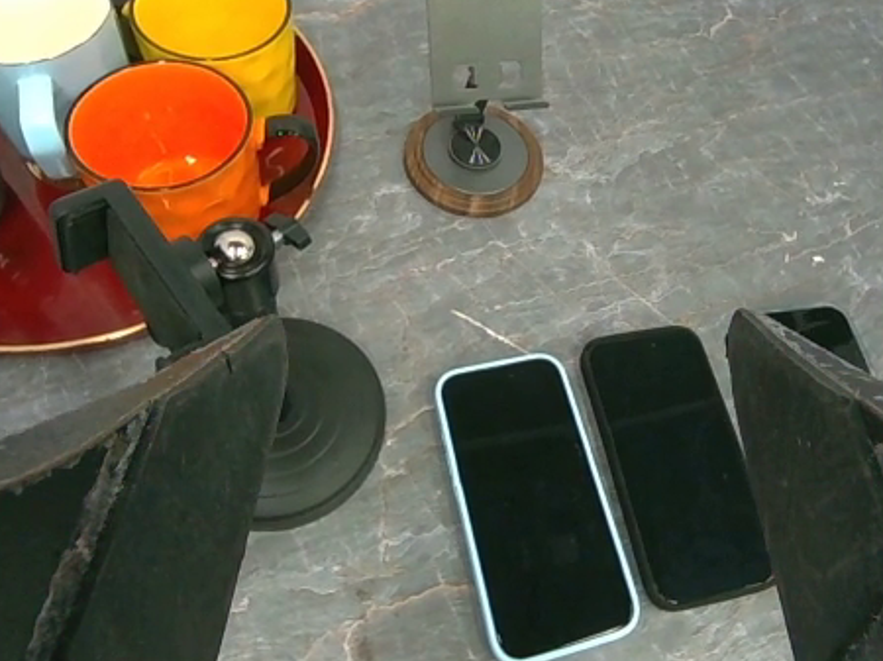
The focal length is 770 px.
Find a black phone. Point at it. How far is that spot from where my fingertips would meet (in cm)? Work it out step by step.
Where the fingertips would meet: pixel (506, 333), depth ≈ 14.9 cm
Black phone: pixel (672, 444), depth ≈ 42.5 cm
Ahead = object depth - fingertip depth = 42.5 - 14.9 = 27.6 cm
Right of the fingertips ≈ 8.8 cm
Down from the fingertips ≈ 9.6 cm
Distance = √(ahead² + right² + down²) = √(27.6² + 8.8² + 9.6²) = 30.5 cm
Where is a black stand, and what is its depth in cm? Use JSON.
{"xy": [197, 291], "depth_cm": 23.7}
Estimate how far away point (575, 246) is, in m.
0.499
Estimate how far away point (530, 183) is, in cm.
51.3
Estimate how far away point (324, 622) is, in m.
0.360
